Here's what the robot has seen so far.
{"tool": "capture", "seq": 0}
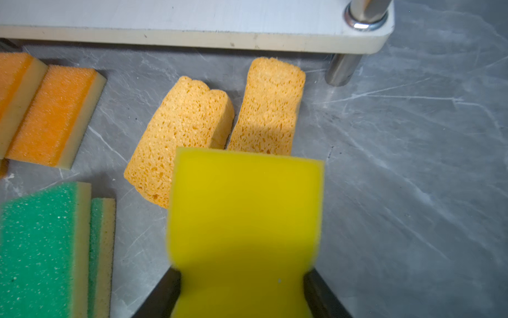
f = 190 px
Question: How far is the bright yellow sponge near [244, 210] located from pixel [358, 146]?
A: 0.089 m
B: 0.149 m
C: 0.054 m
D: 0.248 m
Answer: B: 0.149 m

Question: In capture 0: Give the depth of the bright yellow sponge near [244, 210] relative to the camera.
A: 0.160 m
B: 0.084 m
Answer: B: 0.084 m

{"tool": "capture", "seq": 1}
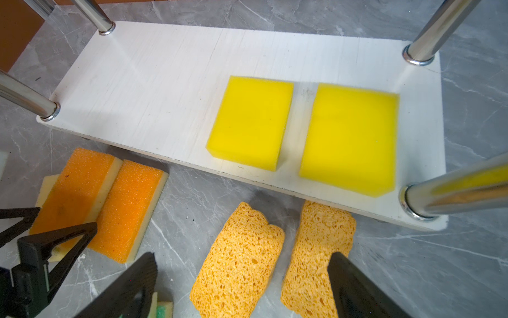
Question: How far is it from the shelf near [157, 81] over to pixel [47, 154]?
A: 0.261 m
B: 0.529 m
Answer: A: 0.261 m

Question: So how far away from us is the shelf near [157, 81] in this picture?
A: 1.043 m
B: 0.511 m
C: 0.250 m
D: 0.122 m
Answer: C: 0.250 m

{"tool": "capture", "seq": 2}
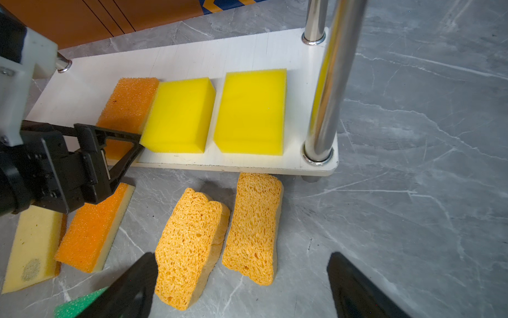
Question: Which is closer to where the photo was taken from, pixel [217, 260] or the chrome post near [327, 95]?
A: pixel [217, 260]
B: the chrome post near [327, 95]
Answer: B: the chrome post near [327, 95]

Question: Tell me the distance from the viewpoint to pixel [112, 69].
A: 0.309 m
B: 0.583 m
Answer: A: 0.309 m

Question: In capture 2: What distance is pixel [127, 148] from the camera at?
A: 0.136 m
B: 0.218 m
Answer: B: 0.218 m

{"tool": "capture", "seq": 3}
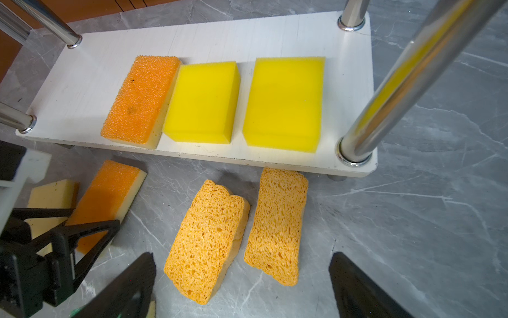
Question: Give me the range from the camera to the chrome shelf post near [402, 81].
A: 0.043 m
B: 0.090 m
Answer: B: 0.090 m

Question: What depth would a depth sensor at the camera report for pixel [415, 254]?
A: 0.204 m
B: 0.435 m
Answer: A: 0.204 m

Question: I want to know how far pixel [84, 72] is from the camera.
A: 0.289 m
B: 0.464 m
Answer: A: 0.289 m

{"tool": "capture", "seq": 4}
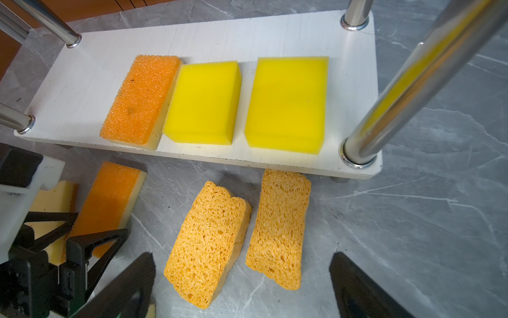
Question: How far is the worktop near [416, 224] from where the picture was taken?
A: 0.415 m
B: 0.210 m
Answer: B: 0.210 m

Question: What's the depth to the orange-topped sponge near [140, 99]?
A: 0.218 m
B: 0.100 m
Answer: A: 0.218 m

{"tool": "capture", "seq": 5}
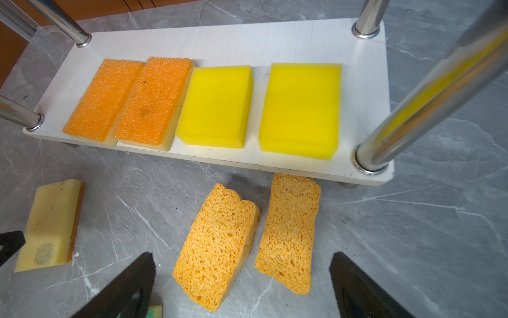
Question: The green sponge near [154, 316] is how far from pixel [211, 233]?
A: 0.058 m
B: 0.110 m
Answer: B: 0.110 m

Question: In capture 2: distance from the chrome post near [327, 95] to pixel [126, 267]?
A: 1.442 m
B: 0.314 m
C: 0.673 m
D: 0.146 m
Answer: B: 0.314 m

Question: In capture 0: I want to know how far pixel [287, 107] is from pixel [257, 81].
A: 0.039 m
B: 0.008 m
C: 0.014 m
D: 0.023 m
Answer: A: 0.039 m

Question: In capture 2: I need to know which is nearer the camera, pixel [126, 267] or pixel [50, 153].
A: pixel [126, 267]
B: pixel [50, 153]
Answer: B: pixel [50, 153]

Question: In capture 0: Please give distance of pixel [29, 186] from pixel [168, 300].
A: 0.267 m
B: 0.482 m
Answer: A: 0.267 m

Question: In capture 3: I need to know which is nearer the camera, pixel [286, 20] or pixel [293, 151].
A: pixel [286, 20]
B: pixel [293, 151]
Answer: B: pixel [293, 151]

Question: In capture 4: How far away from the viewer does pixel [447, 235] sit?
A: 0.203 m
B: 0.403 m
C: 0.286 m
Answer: A: 0.203 m

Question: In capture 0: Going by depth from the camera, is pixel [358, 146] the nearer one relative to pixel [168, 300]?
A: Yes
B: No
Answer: B: No

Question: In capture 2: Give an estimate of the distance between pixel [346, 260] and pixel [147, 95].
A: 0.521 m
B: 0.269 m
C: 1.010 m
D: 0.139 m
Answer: B: 0.269 m

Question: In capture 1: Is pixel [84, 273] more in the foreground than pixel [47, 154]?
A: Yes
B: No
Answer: A: Yes

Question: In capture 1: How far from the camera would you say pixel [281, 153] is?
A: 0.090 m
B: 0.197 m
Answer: B: 0.197 m

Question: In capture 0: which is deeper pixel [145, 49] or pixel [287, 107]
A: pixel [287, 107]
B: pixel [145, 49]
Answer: B: pixel [145, 49]

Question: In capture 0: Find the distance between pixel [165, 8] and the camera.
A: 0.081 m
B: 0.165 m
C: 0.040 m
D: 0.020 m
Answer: B: 0.165 m

